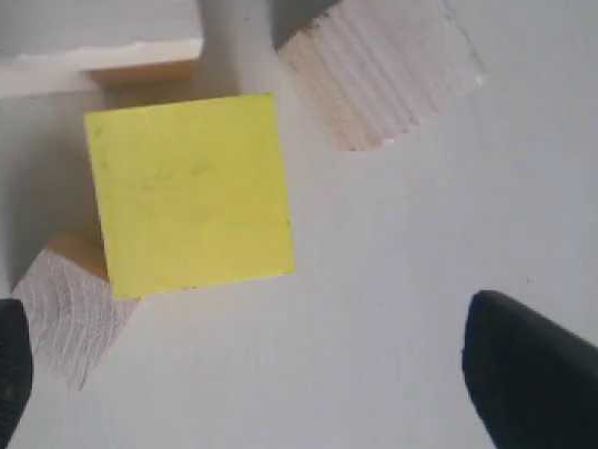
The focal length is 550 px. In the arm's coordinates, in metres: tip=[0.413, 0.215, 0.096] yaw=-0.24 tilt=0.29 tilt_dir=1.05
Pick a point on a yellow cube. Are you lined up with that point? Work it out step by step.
Yellow cube: pixel (190, 173)
Where the gripper would land: (228, 273)
Offset right in the image ~ -0.013 m
Offset up in the image ~ 0.032 m
Image right, in the arm's axes = (cos(yaw), sin(yaw)) = (cos(-0.24), sin(-0.24)) = (0.971, -0.238)
Image up, in the arm's axes = (-sin(yaw), cos(yaw)) = (0.238, 0.971)
Move = offset right * image right + offset up * image up = -0.013 * (0.971, -0.238) + 0.032 * (0.238, 0.971) = (-0.005, 0.034) m
New position = tip + move = (0.413, 0.215) + (-0.005, 0.034) = (0.408, 0.249) m
Distance to move = sqrt((-0.005)**2 + 0.034**2) = 0.034 m
Lined up (within 0.02 m)? 0.034 >= 0.02, so no
